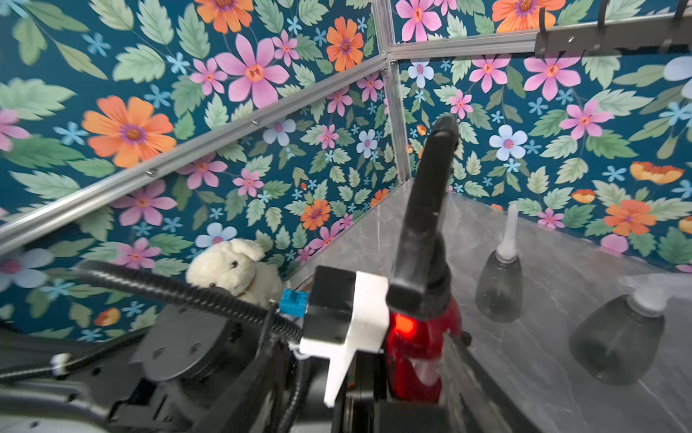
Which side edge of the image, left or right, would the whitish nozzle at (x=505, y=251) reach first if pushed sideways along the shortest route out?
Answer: right
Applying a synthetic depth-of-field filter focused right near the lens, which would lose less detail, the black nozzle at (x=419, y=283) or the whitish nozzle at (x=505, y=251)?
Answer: the black nozzle
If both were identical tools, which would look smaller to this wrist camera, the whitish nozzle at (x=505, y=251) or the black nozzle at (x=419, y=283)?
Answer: the whitish nozzle
